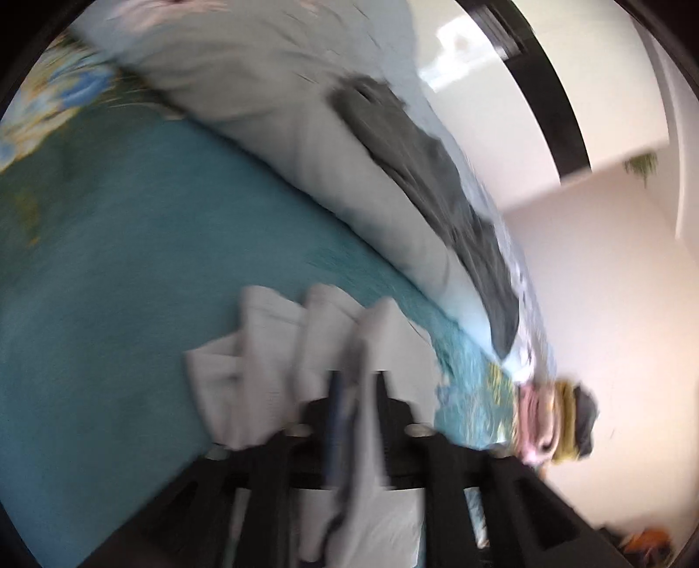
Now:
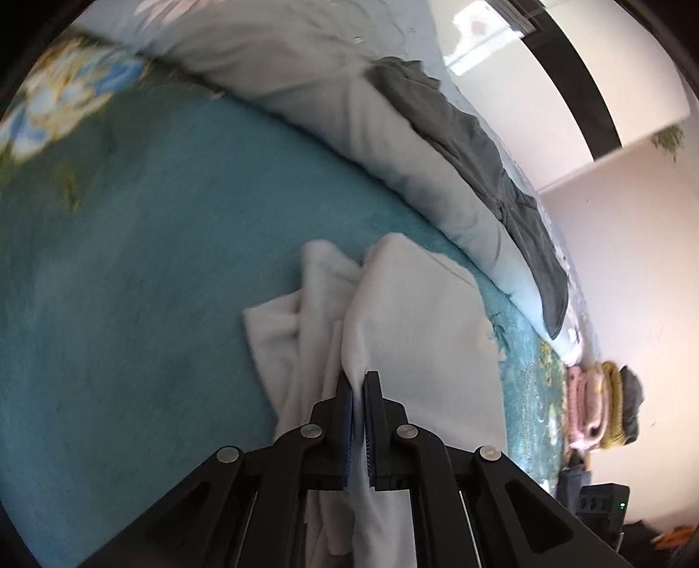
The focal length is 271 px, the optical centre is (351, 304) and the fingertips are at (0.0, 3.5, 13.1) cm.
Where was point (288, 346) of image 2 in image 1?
[229, 387]
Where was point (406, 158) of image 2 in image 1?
[355, 189]
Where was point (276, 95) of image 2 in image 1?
[231, 122]
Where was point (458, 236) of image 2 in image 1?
[405, 266]
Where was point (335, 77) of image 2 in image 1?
[292, 104]
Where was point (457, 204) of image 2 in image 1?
[405, 236]
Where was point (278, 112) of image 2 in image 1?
[232, 138]
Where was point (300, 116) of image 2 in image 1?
[252, 143]
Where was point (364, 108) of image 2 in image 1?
[318, 136]
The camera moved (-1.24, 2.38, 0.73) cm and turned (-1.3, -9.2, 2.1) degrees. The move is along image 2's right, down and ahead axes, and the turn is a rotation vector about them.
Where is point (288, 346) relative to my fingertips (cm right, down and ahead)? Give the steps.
Same point in image 1: (229, 387)
Lens distortion: too large to triangulate
Estimated depth ≈ 14.0 cm
Right of the camera = (x − centre x) × depth ÷ focal length = (288 − 351) × 14.0 ÷ 271 = -3.3 cm
Down from the camera = (y − centre y) × depth ÷ focal length = (346 − 304) × 14.0 ÷ 271 = 2.2 cm
Offset = (right, down, depth) − fingertips = (-3.3, 2.2, 14.0) − (0.0, 3.5, 13.1) = (-3.3, -1.3, 0.9) cm
Between the fingers? maybe
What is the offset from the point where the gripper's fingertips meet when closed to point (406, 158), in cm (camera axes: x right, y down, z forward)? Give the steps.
Same point in image 1: (355, 189)
Lens distortion: too large to triangulate
Estimated depth ≈ 20.8 cm
Right of the camera ≈ 4.7 cm
Down from the camera ≈ -12.8 cm
Offset = (right, down, depth) − fingertips = (4.7, -12.8, 20.8) − (0.0, 3.5, 13.1) = (4.7, -16.3, 7.7) cm
Between the fingers? no
